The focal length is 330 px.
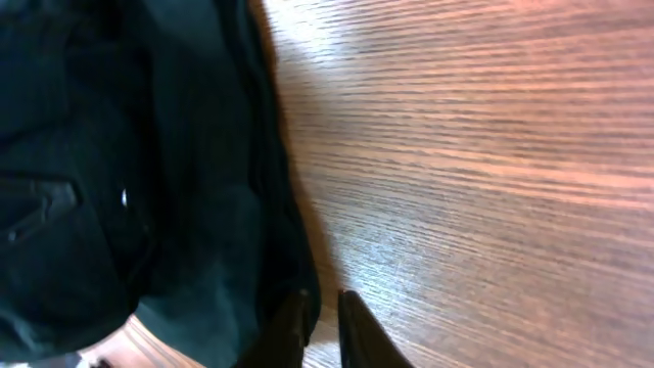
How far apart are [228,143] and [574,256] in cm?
16.1

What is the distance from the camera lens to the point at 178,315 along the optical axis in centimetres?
24.0

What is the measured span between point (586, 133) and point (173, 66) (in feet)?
0.634

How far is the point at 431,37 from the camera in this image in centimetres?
12.1

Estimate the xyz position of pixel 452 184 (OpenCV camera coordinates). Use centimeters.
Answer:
(5.1, 0.1, 13.1)

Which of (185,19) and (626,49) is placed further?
(185,19)

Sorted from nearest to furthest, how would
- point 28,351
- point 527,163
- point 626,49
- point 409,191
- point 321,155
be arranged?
1. point 626,49
2. point 527,163
3. point 409,191
4. point 321,155
5. point 28,351

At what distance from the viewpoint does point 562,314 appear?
0.393ft

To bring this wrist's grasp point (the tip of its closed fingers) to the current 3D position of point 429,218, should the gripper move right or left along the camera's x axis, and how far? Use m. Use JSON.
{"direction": "right", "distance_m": 0.045}

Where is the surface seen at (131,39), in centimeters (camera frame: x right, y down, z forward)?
(-11.3, -8.5, 19.4)

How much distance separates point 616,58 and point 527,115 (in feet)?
0.085

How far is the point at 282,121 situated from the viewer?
6.75 inches

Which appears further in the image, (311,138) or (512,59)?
(311,138)

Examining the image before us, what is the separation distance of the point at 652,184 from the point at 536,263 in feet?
0.137

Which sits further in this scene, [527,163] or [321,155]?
[321,155]

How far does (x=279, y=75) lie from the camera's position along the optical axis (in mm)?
165

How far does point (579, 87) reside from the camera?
0.330ft

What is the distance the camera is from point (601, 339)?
0.115m

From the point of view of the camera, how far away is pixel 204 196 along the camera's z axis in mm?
197

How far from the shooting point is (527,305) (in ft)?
0.413

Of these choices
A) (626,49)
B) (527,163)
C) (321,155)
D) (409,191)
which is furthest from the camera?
(321,155)

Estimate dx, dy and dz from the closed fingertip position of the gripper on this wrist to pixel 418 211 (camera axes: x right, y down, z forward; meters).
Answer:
(0.041, -0.023, 0.047)

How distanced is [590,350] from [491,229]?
53 millimetres

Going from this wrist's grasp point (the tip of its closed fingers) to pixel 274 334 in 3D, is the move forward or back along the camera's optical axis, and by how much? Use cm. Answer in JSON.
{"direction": "back", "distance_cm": 3.0}

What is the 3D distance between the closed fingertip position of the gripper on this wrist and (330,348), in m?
0.120

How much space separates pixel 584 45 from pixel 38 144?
0.776ft

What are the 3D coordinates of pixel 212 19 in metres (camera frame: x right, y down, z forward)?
(-0.056, -0.082, 0.165)
